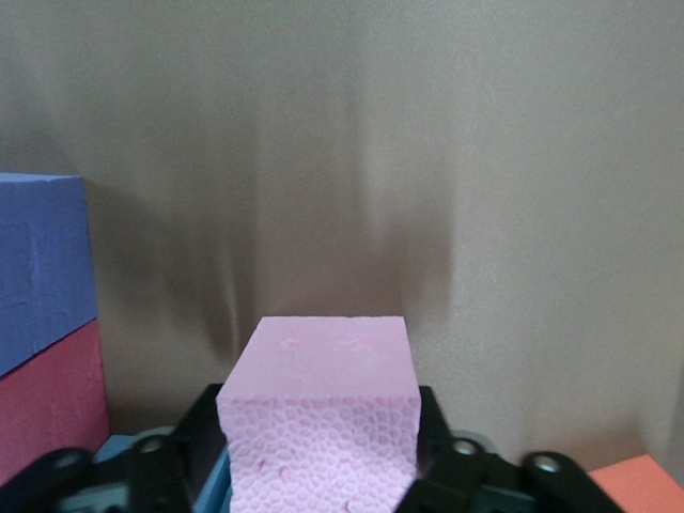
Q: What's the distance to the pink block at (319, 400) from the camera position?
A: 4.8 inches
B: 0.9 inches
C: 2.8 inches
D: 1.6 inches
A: A
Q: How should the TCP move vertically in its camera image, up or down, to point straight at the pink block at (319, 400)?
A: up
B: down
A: A
